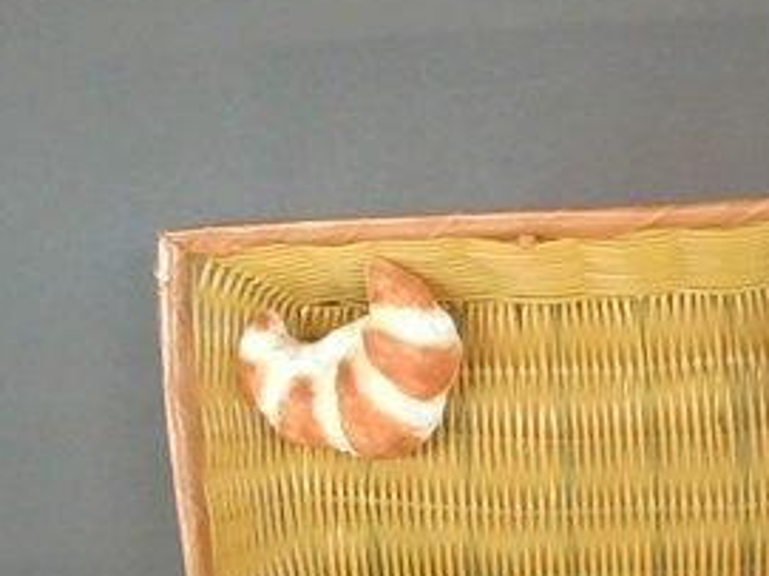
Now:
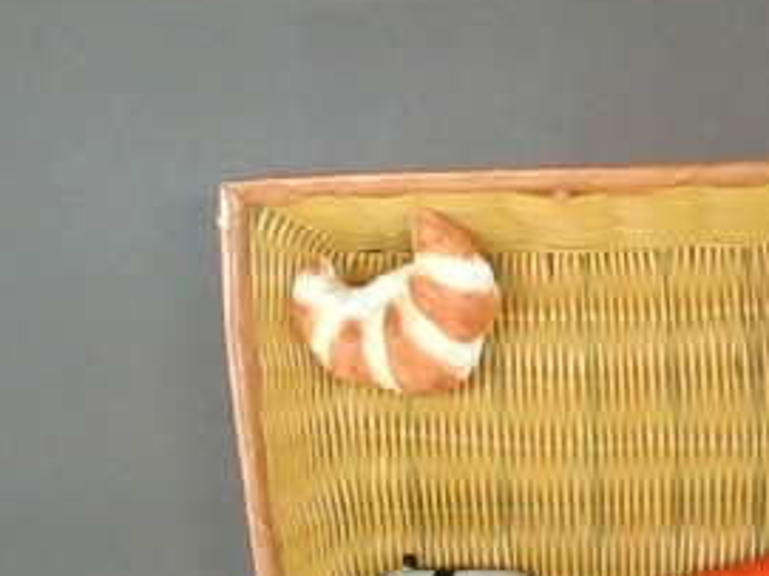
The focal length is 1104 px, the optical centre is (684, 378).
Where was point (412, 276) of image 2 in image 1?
[367, 330]
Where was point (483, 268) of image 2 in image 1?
[444, 320]
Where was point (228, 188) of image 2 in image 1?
[167, 238]
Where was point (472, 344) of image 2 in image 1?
[433, 402]
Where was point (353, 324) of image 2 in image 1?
[303, 383]
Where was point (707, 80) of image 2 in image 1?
[684, 117]
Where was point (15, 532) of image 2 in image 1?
out of view
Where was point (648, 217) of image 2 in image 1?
[621, 262]
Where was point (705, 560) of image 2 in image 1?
out of view
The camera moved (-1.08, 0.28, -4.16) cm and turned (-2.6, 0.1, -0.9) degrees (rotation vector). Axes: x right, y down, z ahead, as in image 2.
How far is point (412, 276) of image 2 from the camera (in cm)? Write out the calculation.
Same point in image 1: (367, 330)
Lens distortion: small
Corrected for the turn = (367, 330) rotated by (2.6, -0.1, 0.9) degrees = (365, 275)
Disparity in x = 365 − 412 = -47 px
Pixels from centre = 365 − 684 = -319 px
Depth = (focal length × move right − pixels from centre × move ahead) / disparity = (1104 × (-1.08) − (-319) × (-4.16)) / (-47) = (-1192.32 − 1327.04) / (-47) = -2519.36 / (-47) = 53.6 cm
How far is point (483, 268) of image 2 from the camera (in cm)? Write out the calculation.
Same point in image 1: (444, 320)
Lens distortion: small
Corrected for the turn = (444, 320) rotated by (2.6, -0.1, 0.9) degrees = (442, 266)
Disparity in x = 442 − 483 = -41 px
Pixels from centre = 442 − 684 = -242 px
Depth = (focal length × move right − pixels from centre × move ahead) / disparity = (1104 × (-1.08) − (-242) × (-4.16)) / (-41) = (-1192.32 − 1006.72) / (-41) = -2199.04 / (-41) = 53.6 cm
